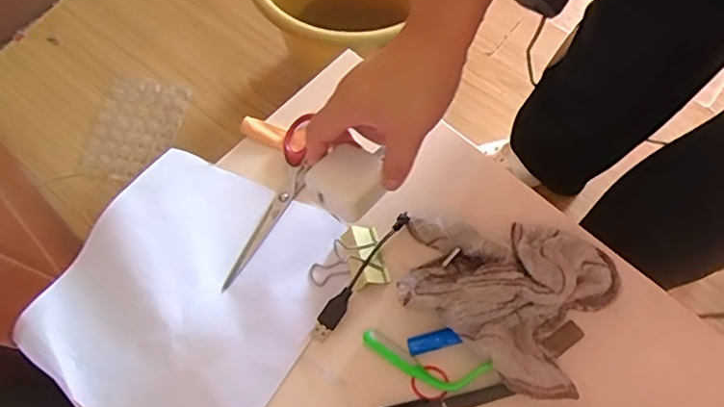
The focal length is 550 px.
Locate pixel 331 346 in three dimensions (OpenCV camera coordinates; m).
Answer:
(-0.024, 0.114, 0.438)

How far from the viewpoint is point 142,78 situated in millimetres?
1100

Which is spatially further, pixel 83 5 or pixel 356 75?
pixel 83 5

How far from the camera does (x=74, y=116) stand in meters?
1.041

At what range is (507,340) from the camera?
40.2cm

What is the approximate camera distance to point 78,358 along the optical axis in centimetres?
43.0

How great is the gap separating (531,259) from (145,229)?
0.318 meters

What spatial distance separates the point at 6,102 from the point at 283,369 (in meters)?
0.921

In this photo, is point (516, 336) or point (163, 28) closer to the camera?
point (516, 336)

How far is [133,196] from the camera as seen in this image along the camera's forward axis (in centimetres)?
47.4

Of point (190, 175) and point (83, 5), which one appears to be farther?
point (83, 5)

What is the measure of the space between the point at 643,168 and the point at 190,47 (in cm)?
89.7

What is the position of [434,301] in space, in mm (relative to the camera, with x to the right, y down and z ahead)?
(54, 73, 410)

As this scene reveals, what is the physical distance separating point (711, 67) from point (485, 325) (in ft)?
1.466

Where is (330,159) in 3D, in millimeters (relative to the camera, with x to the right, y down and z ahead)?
(-23, -33, 407)

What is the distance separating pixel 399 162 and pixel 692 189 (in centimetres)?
36.3

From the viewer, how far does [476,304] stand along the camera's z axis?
0.408m

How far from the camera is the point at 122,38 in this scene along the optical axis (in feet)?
3.734

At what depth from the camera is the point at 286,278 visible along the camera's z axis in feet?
1.511

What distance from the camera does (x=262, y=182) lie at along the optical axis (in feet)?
1.631

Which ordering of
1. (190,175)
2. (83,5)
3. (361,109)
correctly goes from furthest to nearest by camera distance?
(83,5) → (190,175) → (361,109)

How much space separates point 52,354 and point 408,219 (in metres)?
0.303

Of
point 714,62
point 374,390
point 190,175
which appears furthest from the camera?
point 714,62
